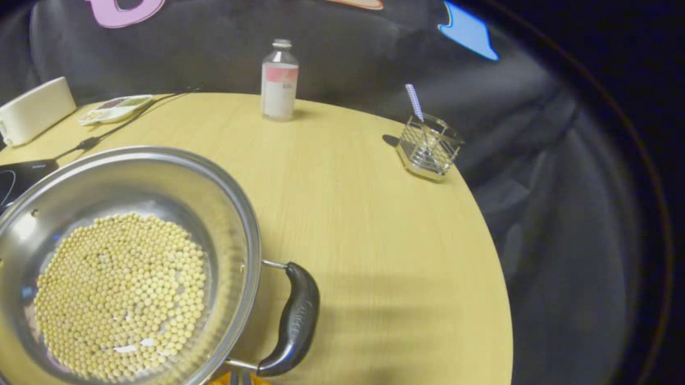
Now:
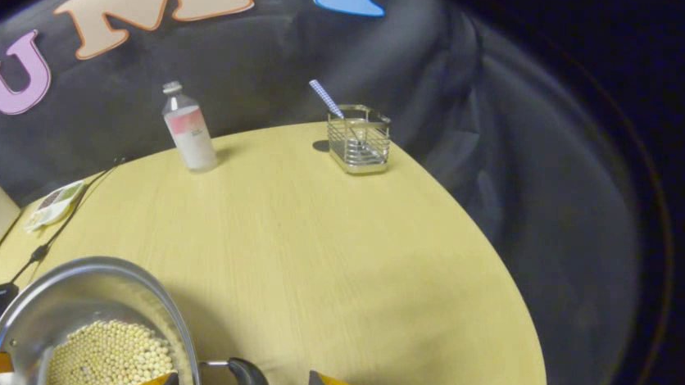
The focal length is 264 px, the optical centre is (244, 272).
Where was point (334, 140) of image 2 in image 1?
[405, 140]
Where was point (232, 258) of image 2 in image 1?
[283, 197]
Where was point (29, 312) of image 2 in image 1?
[64, 186]
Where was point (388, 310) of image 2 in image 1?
[405, 287]
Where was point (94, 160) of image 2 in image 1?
[168, 83]
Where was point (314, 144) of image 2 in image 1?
[384, 136]
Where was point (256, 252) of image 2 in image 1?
[307, 200]
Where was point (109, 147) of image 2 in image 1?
[191, 75]
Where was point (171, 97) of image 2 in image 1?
[278, 50]
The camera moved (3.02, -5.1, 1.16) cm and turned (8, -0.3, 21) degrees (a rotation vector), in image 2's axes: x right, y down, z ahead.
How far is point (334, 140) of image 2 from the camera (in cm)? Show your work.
In image 1: (405, 140)
Lens distortion: too large to triangulate
Depth by eye ≈ 35.6 cm
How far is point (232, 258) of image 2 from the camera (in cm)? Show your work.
In image 1: (283, 197)
Lens distortion: too large to triangulate
Depth by eye ≈ 30.0 cm
